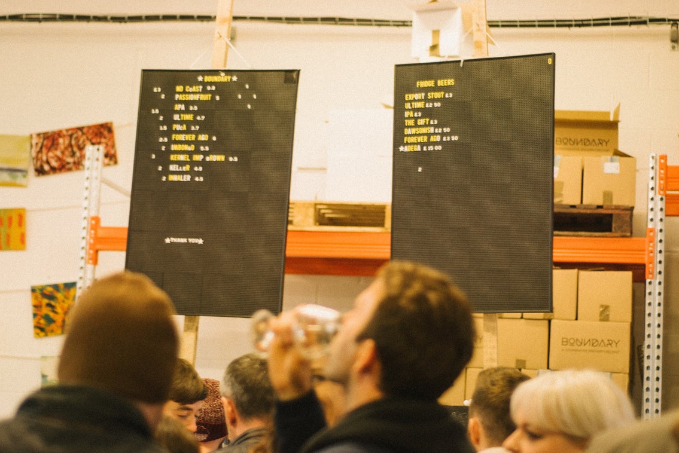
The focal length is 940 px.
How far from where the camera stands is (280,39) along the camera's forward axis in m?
6.28

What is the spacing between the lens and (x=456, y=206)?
13.9 feet

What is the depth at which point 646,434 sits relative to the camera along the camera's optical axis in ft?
5.02

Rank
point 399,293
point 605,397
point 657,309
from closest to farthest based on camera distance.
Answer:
point 399,293 < point 605,397 < point 657,309

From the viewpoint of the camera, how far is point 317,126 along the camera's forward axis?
20.2ft

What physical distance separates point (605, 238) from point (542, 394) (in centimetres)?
302

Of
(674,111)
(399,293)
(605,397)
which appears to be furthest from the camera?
(674,111)

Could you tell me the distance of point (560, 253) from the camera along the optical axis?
199 inches

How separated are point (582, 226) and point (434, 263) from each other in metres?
1.40

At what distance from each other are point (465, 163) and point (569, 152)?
1281mm

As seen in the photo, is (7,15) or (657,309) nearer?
(657,309)

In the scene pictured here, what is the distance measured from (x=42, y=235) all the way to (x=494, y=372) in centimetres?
424

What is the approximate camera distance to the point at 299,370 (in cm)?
196

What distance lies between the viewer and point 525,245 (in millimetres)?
4095

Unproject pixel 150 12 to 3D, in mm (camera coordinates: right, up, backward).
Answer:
(-1294, 1468, -6403)

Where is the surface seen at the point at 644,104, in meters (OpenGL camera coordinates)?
(1.91, 0.77, -5.95)

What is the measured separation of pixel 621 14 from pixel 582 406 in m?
4.43

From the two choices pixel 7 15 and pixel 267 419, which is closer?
pixel 267 419

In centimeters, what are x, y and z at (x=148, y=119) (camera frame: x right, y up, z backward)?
(-96, 54, -471)

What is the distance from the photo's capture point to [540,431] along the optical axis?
2174mm

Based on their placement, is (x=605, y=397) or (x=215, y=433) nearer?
(x=605, y=397)

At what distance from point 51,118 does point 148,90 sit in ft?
6.41

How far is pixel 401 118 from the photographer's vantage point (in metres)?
4.44
